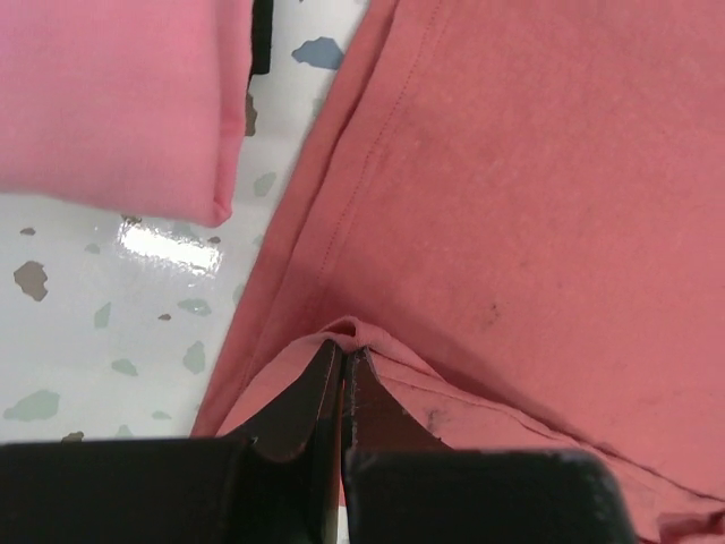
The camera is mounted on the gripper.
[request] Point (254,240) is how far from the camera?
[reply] Roughly 7.4 in
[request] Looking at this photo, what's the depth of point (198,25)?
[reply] Roughly 3.8 in
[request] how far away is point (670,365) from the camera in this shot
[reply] Roughly 9.9 in
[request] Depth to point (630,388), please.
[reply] Roughly 10.0 in
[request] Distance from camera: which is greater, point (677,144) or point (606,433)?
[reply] Point (606,433)
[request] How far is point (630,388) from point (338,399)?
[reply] Roughly 8.9 in
